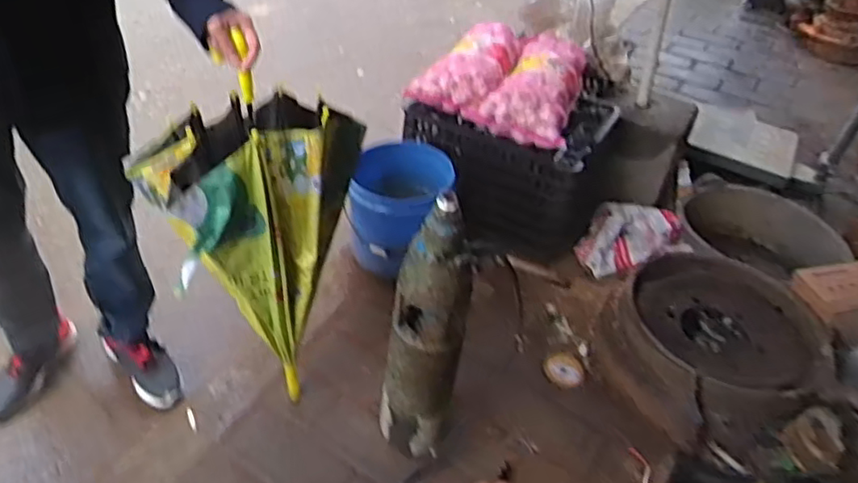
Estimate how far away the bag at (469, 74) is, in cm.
171.8
